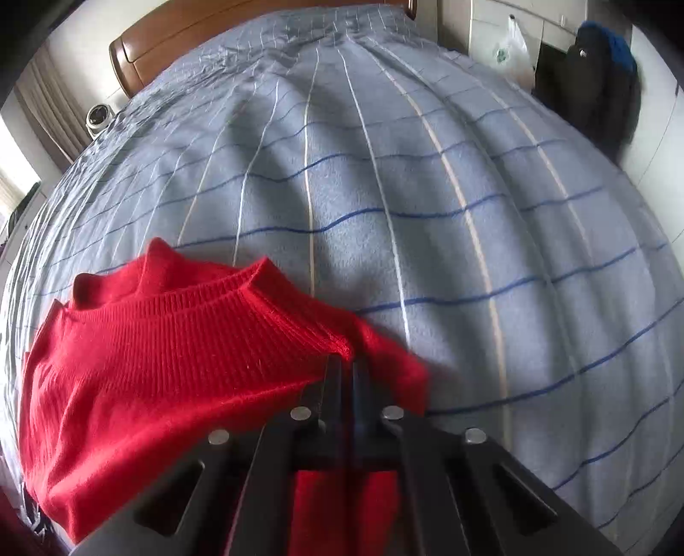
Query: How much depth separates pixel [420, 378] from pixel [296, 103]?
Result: Roughly 5.1 inches.
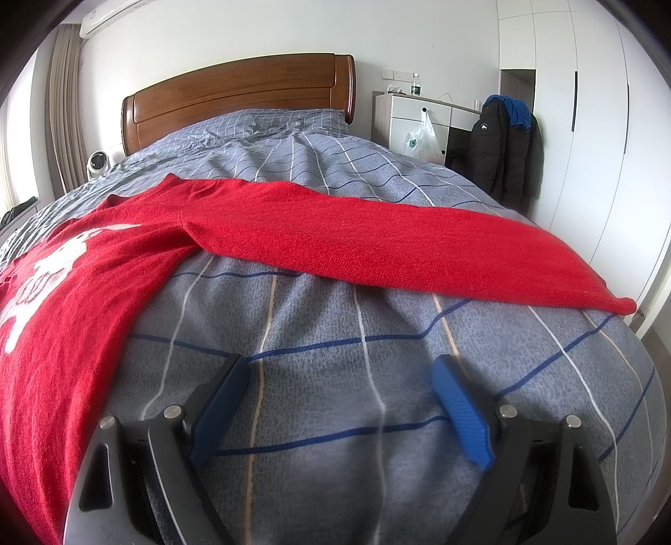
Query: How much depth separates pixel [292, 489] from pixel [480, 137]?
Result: Roughly 48.1 inches.
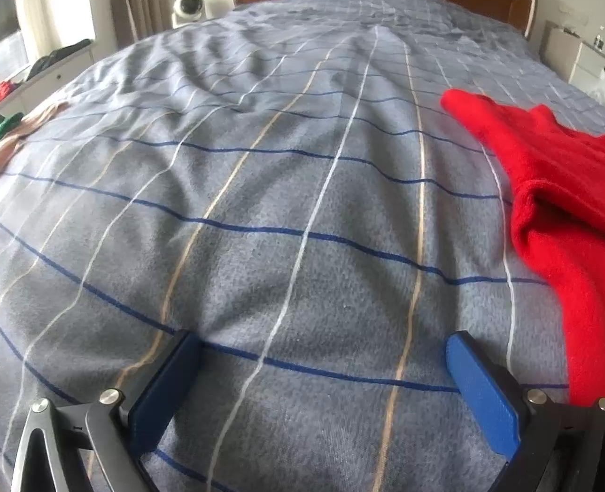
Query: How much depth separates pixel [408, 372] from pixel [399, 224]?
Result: Roughly 1.3 inches.
